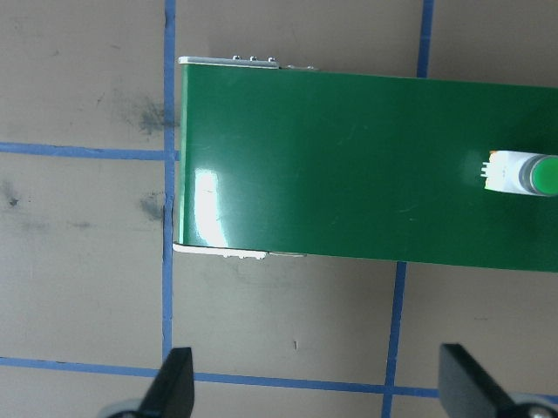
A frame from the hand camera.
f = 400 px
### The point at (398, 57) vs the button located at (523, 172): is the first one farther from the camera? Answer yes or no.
Yes

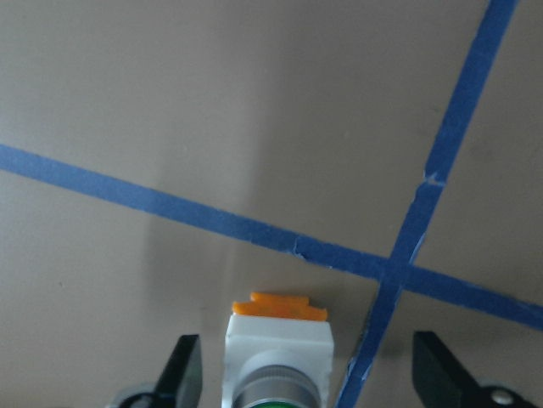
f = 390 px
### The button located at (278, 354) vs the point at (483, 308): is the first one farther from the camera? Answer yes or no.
No

